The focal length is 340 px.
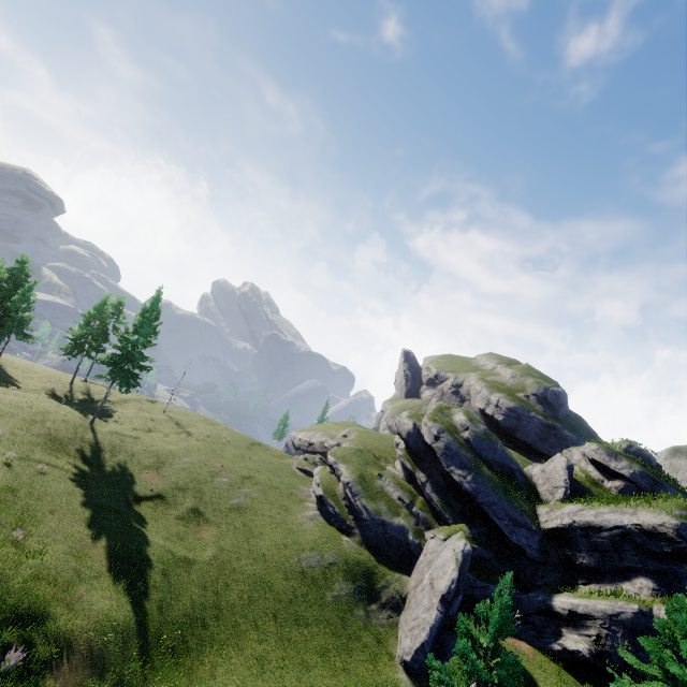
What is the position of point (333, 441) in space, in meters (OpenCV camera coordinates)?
(-1.49, 14.40, 50.34)

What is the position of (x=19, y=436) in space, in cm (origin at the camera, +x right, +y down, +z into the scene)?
(-2488, 714, 2641)

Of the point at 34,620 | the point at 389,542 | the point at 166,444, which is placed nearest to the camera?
the point at 34,620

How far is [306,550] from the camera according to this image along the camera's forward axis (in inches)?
1164

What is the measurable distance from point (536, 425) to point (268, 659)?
4713 cm

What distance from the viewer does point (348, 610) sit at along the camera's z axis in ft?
85.4

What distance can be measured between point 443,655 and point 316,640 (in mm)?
8545

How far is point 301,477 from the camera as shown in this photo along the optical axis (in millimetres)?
44562

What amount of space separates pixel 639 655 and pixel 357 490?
2224 cm

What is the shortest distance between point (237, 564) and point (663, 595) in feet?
95.0

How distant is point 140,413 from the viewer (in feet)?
152

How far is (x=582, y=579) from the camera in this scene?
26.0 metres

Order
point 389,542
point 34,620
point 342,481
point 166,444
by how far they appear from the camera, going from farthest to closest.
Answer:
point 166,444, point 342,481, point 389,542, point 34,620

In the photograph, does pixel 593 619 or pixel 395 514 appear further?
pixel 395 514

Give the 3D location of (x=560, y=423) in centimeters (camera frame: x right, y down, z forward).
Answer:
(3431, 1262, 5422)

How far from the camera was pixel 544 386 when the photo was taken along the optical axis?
57469 millimetres

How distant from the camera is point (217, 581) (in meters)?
24.4

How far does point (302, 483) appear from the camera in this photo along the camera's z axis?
1665 inches

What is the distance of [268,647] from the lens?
21.6 m

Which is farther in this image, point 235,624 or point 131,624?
point 235,624

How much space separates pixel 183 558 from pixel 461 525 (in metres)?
23.6

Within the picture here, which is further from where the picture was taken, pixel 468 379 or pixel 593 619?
pixel 468 379

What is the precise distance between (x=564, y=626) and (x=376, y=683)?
14055 mm
